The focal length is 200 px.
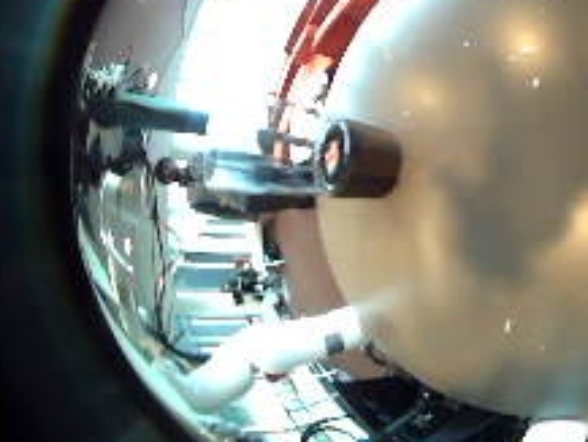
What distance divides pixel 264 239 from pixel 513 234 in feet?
19.643

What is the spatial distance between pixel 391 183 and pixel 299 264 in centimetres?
355.2

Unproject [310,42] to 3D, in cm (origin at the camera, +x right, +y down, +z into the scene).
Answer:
(-9.9, -193.3, 193.9)

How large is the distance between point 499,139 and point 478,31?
0.161 meters

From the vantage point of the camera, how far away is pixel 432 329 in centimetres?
23.9

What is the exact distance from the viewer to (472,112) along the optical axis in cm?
13.8

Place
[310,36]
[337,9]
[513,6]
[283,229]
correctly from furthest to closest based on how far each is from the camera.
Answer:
[283,229] → [310,36] → [337,9] → [513,6]

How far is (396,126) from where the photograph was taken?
10.56 inches

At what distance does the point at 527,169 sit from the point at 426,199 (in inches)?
5.33

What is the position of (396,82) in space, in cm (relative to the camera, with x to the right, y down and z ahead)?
(14.4, -22.8, 26.2)

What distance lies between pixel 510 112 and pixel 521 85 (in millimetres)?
34

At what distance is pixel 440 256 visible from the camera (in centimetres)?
21.0

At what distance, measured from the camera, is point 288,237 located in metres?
4.344

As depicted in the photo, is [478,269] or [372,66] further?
[372,66]

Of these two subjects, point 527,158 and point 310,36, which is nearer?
point 527,158

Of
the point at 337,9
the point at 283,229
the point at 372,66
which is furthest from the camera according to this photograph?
the point at 283,229

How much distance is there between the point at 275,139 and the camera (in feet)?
0.760

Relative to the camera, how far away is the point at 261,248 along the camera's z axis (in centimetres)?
599.4

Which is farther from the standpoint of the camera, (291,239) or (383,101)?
(291,239)

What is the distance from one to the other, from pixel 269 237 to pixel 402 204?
5.700 m

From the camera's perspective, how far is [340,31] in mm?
1146

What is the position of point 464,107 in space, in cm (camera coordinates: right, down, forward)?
(17.6, -12.7, 14.7)

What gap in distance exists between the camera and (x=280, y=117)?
9.74 inches
